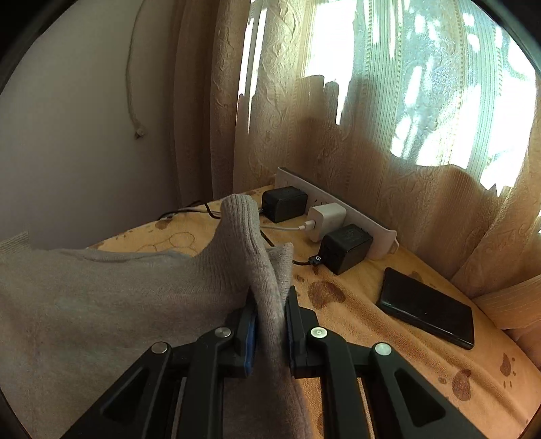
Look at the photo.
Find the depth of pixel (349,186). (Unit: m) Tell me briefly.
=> It's 0.341 metres away.
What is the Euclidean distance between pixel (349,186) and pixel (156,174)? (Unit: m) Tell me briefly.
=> Around 0.871 metres, point to point.
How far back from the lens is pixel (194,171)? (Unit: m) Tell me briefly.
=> Close to 0.766 metres.
